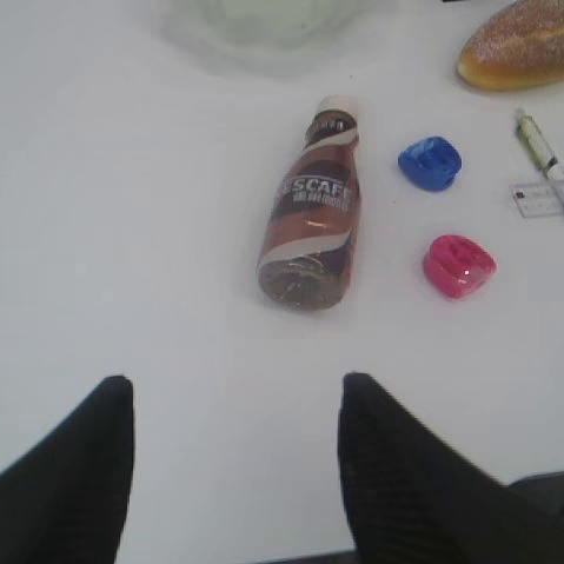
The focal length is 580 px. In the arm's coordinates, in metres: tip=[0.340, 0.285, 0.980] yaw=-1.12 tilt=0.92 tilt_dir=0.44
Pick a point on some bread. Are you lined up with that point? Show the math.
Bread: at (538, 41)
Going straight down, the gripper lands at: (225, 541)
Offset right in the picture ~ 0.232 m
Offset up in the picture ~ 0.340 m
Picture right, in the arm's axes = (cos(yaw), sin(yaw)) = (cos(-1.12), sin(-1.12)) = (0.436, -0.900)
Picture up, in the arm's axes = (-sin(yaw), cos(yaw)) = (0.900, 0.436)
Move = offset right * picture right + offset up * picture up = 0.232 * (0.436, -0.900) + 0.340 * (0.900, 0.436) = (0.407, -0.061) m
Target = tip + move = (0.340, 0.285) + (0.407, -0.061) = (0.747, 0.224) m
Length of the move = sqrt(0.407**2 + (-0.061)**2) = 0.412 m
Lined up (within 0.02 m)? 0.412 >= 0.02, so no
